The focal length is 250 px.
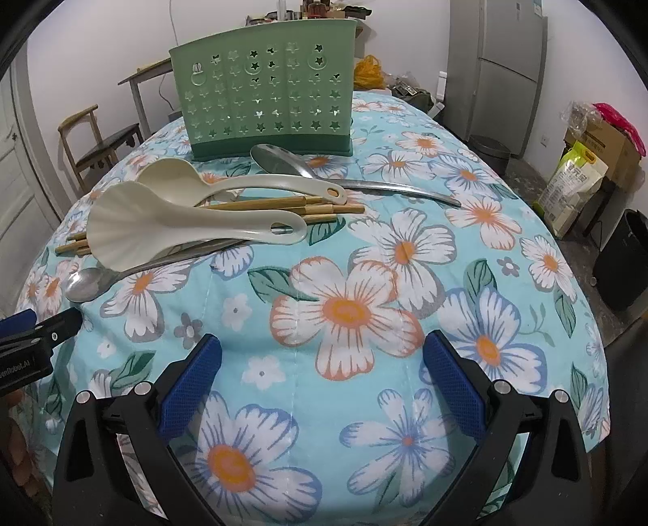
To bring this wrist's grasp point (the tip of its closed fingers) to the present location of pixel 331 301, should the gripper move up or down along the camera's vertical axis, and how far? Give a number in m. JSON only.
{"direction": "up", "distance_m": 0.021}

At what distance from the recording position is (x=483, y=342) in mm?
98

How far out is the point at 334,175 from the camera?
19.6 centimetres

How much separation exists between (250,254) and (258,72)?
17.2cm

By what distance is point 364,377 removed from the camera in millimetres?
93

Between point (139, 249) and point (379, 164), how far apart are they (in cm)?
20.9

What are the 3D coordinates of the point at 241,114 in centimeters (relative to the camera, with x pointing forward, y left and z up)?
(20.3, 7.8, 15.1)

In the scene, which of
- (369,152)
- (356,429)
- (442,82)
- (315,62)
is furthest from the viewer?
(442,82)

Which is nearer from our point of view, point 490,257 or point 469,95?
point 490,257

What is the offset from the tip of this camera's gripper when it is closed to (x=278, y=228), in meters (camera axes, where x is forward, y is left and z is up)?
(0.023, 0.028, 0.061)

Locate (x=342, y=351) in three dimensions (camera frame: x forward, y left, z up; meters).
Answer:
(0.101, -0.009, -0.035)

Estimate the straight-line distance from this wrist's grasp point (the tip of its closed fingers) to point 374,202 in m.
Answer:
0.099

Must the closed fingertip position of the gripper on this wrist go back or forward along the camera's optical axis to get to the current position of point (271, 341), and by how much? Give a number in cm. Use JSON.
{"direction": "back", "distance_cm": 2.5}

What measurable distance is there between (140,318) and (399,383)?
13.3 centimetres

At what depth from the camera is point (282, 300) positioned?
0.118m

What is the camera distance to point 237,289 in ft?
0.400

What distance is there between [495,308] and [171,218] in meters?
0.202

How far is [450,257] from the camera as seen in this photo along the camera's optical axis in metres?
0.134

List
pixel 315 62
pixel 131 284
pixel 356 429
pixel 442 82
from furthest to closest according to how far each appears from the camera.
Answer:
pixel 442 82 → pixel 315 62 → pixel 131 284 → pixel 356 429

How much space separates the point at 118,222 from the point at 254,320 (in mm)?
133

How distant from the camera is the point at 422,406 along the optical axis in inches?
3.25

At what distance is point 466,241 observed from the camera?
5.61 inches

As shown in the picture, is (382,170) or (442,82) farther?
(442,82)

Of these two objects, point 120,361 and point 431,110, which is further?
point 431,110

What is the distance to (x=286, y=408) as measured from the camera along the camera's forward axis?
0.084 metres

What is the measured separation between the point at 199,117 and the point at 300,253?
0.199m

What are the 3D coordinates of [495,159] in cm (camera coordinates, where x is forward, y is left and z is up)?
(110.9, -103.4, 64.1)
